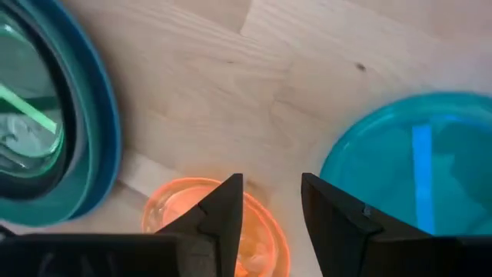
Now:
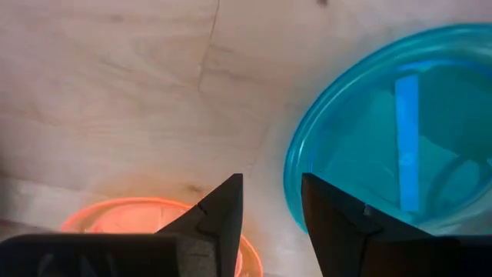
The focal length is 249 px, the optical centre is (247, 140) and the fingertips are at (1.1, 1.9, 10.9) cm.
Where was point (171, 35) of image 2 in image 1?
[259, 77]
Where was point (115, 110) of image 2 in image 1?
[213, 117]
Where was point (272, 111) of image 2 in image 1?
[315, 134]
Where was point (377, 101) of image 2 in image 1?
[396, 139]
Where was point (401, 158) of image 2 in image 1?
[417, 189]
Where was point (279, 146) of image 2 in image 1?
[316, 161]
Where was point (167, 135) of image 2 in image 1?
[241, 139]
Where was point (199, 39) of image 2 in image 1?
[276, 81]
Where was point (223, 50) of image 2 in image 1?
[290, 89]
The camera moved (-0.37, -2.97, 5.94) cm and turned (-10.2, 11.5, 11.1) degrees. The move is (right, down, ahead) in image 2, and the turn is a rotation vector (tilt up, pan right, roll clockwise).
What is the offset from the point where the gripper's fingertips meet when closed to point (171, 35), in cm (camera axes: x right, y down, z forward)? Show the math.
Same point in image 1: (259, 77)
Lens distortion: small
With the camera's turn undone = (259, 77) rotated by (10.2, -11.5, -11.1) degrees = (190, 30)
Disparity in x = 190 - 171 = 19 px
Pixels from centre = 190 - 247 = -57 px
Depth = (focal length · move right - pixels from centre · move ahead) / disparity = (249 · (-0.37) - (-57) · 5.94) / 19 = (-92.13 - (-338.58)) / 19 = 246.45 / 19 = 13.0 cm
Right of the camera = (x - centre x) · depth / focal length = (171 - 247) · 13.0 / 249 = -4.0 cm
Down from the camera = (y - centre y) · depth / focal length = (35 - 140) · 13.0 / 249 = -5.5 cm
Offset = (right, down, depth) - fingertips = (-4.0, -5.5, 13.0) - (1.1, 1.9, 10.9) = (-5.1, -7.4, 2.1) cm
Between the fingers? no
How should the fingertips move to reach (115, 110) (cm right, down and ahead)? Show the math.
Same point in image 1: (213, 117)
Lens distortion: small
With the camera's turn undone = (213, 117) rotated by (10.2, -11.5, -11.1) degrees = (149, 82)
Disparity in x = 149 - 115 = 34 px
Pixels from centre = 149 - 247 = -98 px
Depth = (focal length · move right - pixels from centre · move ahead) / disparity = (249 · (-0.37) - (-98) · 5.94) / 34 = (-92.13 - (-582.12)) / 34 = 489.99 / 34 = 14.4 cm
Right of the camera = (x - centre x) · depth / focal length = (115 - 247) · 14.4 / 249 = -7.6 cm
Down from the camera = (y - centre y) · depth / focal length = (110 - 140) · 14.4 / 249 = -1.7 cm
Offset = (right, down, depth) - fingertips = (-7.6, -1.7, 14.4) - (1.1, 1.9, 10.9) = (-8.7, -3.6, 3.5) cm
Between the fingers? no
